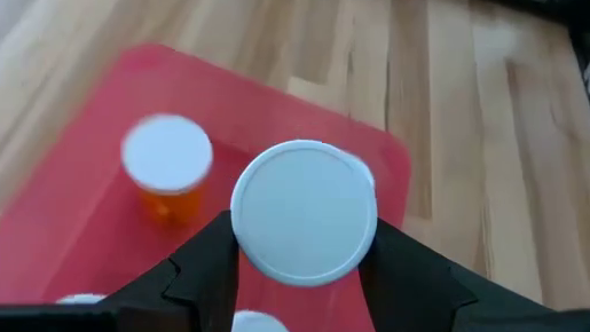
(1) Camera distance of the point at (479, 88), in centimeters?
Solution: 37.1
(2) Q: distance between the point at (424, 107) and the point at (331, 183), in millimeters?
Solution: 274
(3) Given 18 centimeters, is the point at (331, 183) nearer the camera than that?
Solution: Yes.
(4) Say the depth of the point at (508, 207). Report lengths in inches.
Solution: 12.3
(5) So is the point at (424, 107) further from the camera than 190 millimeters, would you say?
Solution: Yes.
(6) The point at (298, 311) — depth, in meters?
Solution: 0.232
